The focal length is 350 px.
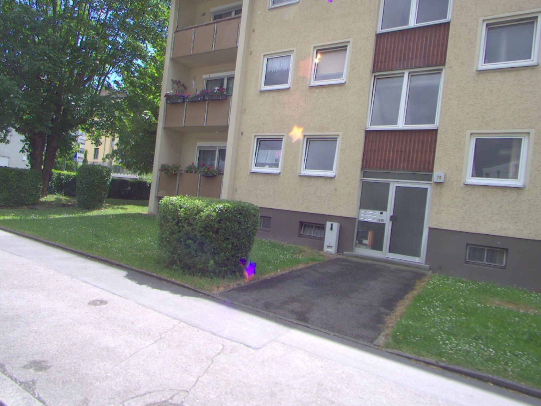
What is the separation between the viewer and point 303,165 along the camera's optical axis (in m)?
11.2

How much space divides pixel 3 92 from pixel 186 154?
661cm

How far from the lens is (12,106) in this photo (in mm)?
12477

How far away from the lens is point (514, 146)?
8443 millimetres

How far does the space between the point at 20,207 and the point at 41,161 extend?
12.2 ft

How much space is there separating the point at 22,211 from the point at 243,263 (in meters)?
9.12

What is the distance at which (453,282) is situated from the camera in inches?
301

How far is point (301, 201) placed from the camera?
1115 centimetres

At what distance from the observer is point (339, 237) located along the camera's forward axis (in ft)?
34.1

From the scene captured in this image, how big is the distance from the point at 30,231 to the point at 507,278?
11.3 meters

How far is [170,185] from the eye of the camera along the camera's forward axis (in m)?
13.8

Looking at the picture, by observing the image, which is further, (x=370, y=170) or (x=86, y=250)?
(x=370, y=170)

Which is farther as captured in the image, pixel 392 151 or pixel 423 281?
pixel 392 151

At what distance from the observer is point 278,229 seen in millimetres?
11491

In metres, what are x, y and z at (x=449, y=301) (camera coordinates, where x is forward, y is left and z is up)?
(5.71, -2.91, -1.54)

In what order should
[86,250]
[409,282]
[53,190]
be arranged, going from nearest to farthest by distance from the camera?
1. [86,250]
2. [409,282]
3. [53,190]

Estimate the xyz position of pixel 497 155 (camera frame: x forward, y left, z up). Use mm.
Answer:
(8603, -5479, 1103)

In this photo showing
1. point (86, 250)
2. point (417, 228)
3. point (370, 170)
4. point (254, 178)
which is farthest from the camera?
point (254, 178)

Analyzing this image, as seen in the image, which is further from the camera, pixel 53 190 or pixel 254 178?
pixel 53 190

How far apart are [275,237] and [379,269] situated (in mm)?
3979

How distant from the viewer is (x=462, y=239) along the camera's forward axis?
29.1 feet

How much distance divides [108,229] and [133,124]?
1198 cm

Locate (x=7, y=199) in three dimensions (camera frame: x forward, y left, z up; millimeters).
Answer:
(12656, 9790, 121)
